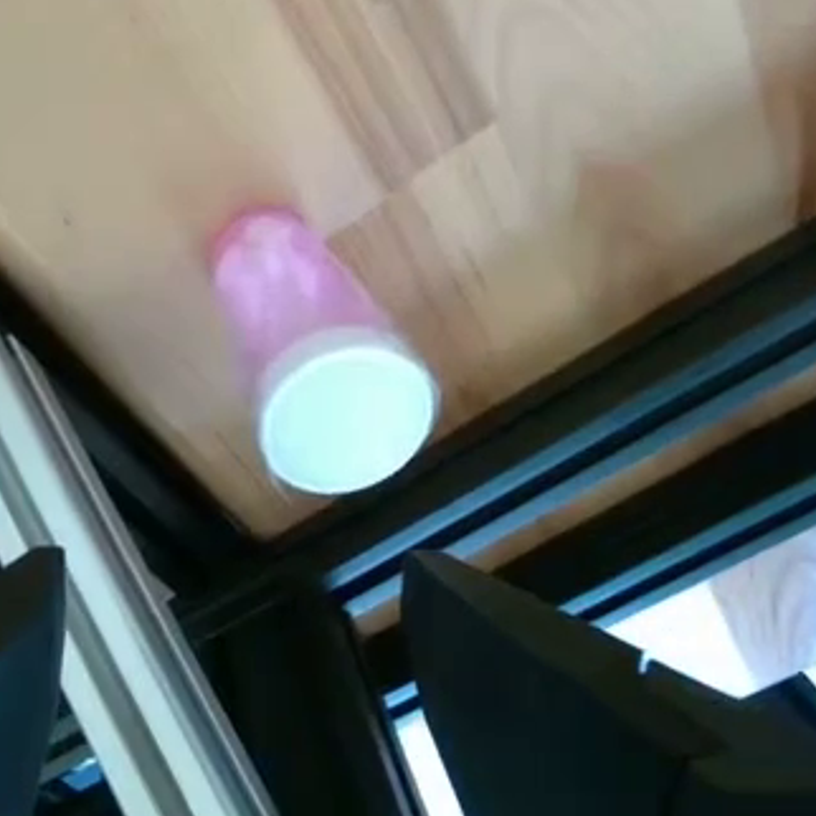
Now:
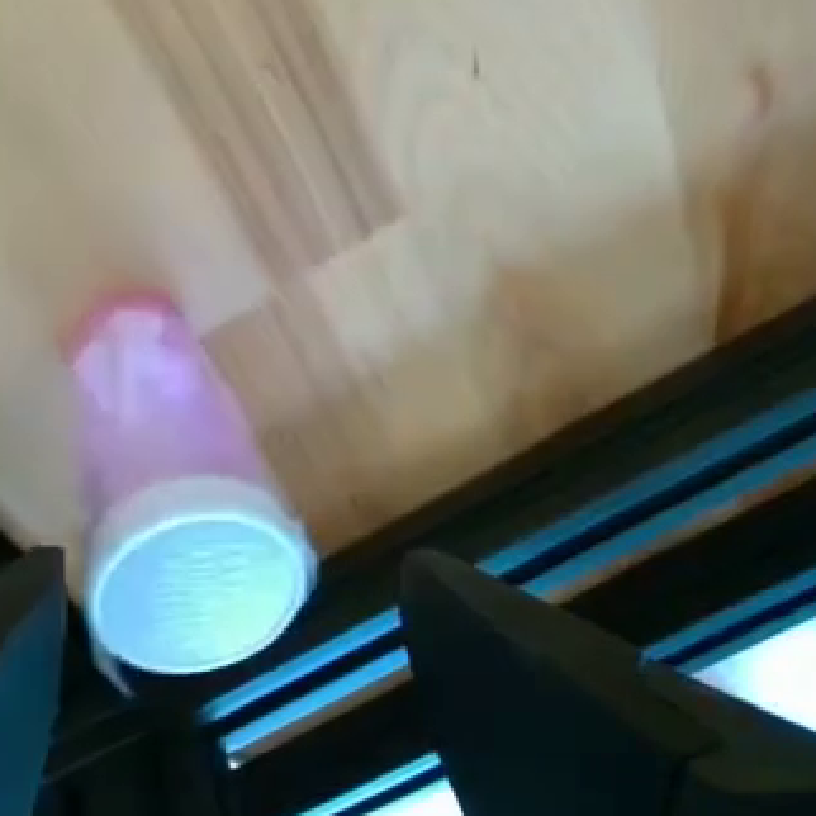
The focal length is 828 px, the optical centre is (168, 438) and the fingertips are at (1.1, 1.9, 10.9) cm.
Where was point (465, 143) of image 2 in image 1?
[551, 52]
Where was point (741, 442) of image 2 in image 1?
out of view
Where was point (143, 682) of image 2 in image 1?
[292, 536]
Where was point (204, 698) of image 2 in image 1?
[327, 566]
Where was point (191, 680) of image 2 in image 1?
[332, 528]
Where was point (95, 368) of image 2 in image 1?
[235, 271]
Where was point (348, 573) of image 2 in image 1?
[455, 453]
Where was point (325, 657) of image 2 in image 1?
[438, 525]
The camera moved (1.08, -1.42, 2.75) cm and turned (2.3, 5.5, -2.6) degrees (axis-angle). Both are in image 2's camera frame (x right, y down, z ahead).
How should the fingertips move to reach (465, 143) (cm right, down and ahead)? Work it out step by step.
Same point in image 1: (551, 52)
Lens distortion: small, but the parallax is too slight for a reliable depth
Depth ≈ 13.5 cm
Right of the camera = (x − centre x) × depth ÷ focal length = (465 − 168) × 13.5 ÷ 828 = 4.8 cm
Down from the camera = (y − centre y) × depth ÷ focal length = (143 − 438) × 13.5 ÷ 828 = -4.8 cm
Offset = (right, down, depth) − fingertips = (4.8, -4.8, 13.5) − (1.1, 1.9, 10.9) = (3.7, -6.7, 2.6) cm
Between the fingers? no
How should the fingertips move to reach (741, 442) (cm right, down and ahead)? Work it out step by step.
Same point in image 1: out of view, so can't triangulate
Depth ≈ 15.5 cm
Right of the camera ≈ 10.9 cm
Down from the camera ≈ 0.1 cm
Offset = (right, down, depth) − fingertips = (10.9, 0.1, 15.5) − (1.1, 1.9, 10.9) = (9.8, -1.8, 4.6) cm
Between the fingers? no
